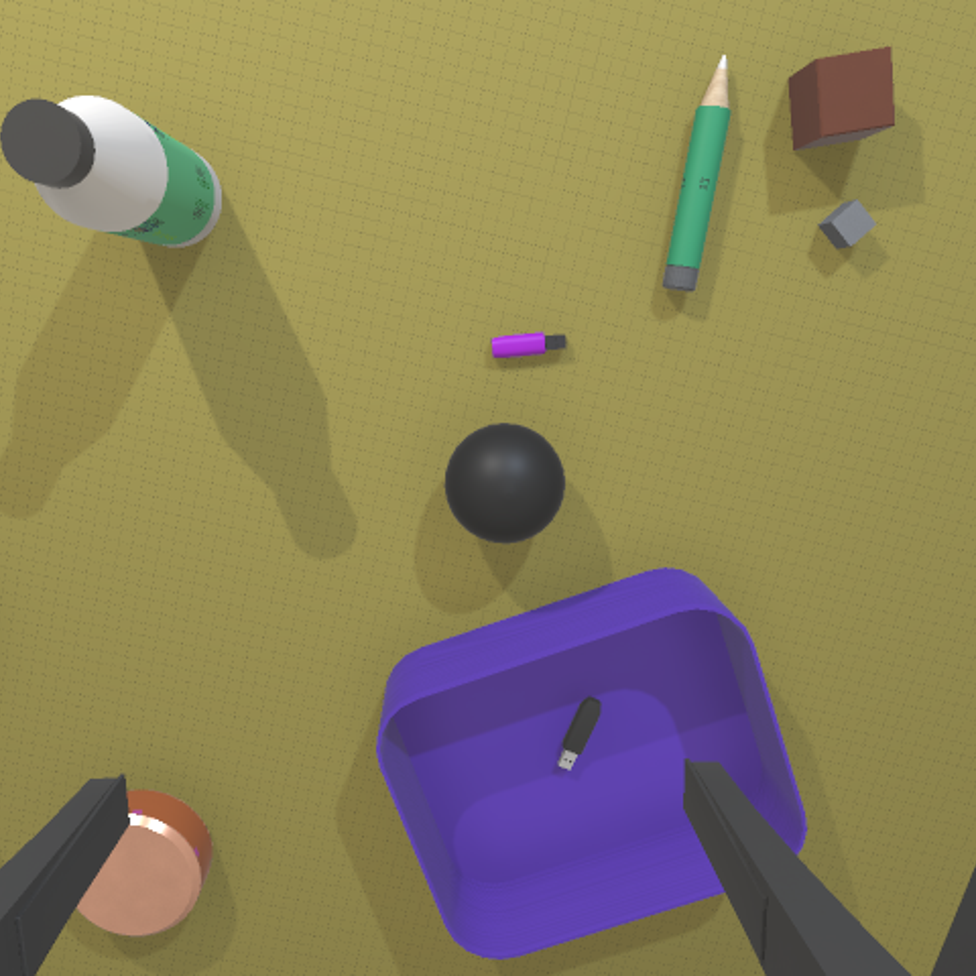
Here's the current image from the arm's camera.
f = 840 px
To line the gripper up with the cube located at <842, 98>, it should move 207 mm right and 200 mm up.
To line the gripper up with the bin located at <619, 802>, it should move 118 mm right and 211 mm down.
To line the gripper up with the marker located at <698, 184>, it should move 142 mm right and 163 mm up.
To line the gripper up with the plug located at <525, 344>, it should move 52 mm right and 78 mm up.
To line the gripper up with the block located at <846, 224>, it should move 224 mm right and 142 mm up.
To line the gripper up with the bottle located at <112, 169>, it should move 128 mm left and 150 mm up.
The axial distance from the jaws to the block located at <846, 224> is 325 mm.
